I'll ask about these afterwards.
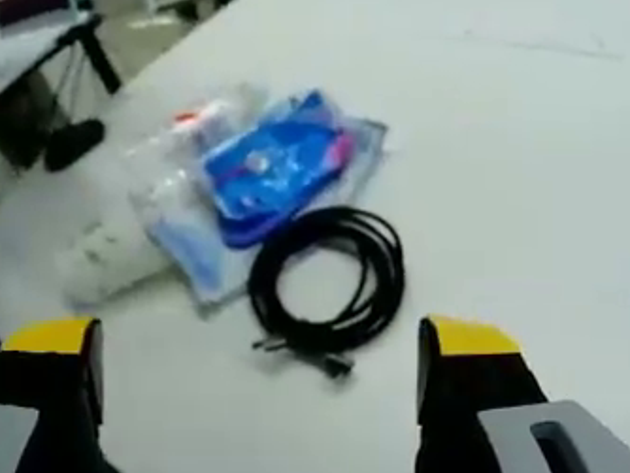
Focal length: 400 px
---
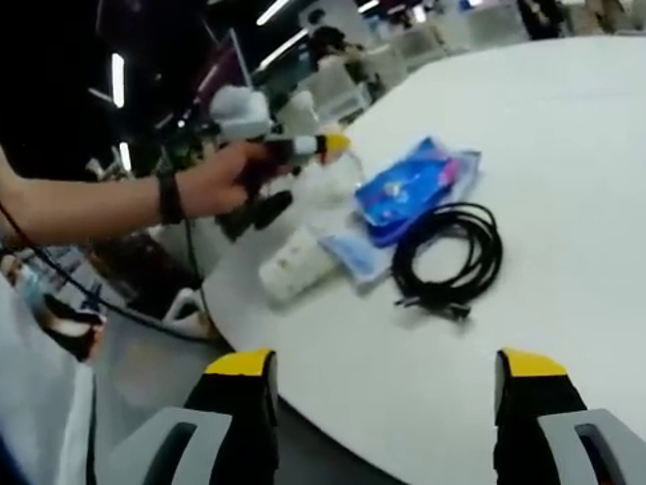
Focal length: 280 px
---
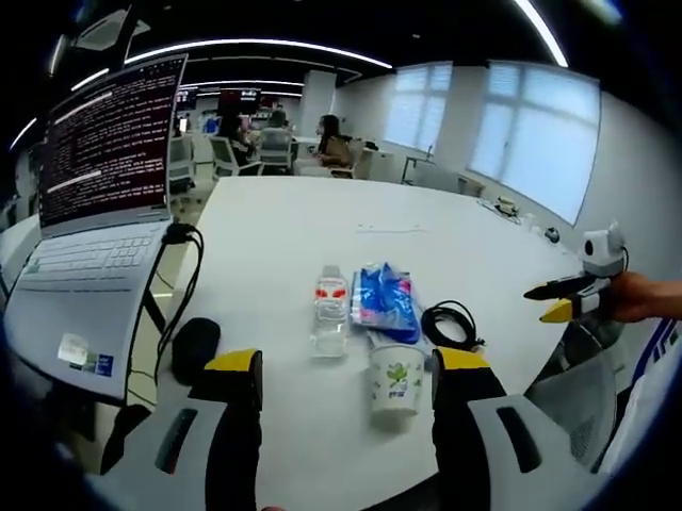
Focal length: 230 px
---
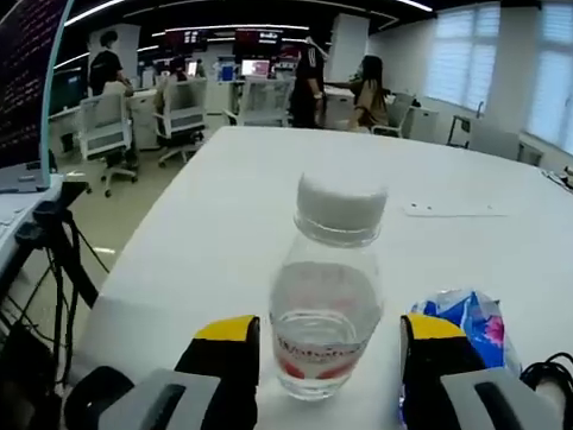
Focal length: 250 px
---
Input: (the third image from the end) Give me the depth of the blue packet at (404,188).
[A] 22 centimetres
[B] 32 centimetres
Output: [B]
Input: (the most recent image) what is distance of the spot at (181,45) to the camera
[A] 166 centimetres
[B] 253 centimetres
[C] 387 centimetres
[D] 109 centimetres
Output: [B]
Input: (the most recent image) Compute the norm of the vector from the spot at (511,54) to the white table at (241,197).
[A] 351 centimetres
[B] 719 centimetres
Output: [A]
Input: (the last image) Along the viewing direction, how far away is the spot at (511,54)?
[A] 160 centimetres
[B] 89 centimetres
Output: [A]
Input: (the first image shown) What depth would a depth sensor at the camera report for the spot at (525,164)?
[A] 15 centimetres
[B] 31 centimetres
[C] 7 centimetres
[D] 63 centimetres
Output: [B]
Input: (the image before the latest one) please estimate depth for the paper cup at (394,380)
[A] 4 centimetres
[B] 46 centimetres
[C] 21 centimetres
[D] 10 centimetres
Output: [C]
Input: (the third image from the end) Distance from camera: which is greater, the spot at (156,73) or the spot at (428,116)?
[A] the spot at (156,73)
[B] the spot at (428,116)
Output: [A]
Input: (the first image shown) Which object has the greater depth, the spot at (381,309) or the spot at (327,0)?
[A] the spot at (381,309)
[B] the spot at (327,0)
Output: [B]
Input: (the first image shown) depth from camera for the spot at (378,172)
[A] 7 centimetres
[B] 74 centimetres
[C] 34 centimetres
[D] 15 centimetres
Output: [C]
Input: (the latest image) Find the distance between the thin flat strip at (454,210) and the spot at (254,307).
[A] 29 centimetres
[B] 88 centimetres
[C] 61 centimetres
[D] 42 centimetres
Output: [D]
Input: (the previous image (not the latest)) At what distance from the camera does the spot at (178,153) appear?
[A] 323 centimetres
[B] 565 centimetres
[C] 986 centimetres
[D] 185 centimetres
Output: [D]
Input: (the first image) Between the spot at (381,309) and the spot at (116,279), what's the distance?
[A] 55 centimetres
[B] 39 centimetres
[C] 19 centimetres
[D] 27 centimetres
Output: [C]
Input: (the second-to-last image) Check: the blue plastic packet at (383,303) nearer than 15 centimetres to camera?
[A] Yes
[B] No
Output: [B]
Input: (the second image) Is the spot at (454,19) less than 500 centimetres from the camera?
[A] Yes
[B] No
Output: [A]
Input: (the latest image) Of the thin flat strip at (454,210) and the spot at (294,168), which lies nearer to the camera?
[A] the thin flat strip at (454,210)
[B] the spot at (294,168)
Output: [A]
